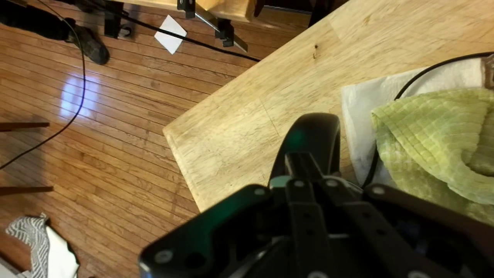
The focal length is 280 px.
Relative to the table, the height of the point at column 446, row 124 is 5.1 centimeters.
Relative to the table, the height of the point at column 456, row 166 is 8.0 centimeters.
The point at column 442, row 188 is 4.2 centimeters above the table.
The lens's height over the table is 37.3 centimeters.
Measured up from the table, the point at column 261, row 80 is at 0.0 centimeters.
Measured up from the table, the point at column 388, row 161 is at 3.8 centimeters.
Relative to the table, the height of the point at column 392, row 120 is 3.5 centimeters.
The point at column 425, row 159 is 5.1 centimeters above the table.
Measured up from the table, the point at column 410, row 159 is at 4.1 centimeters.
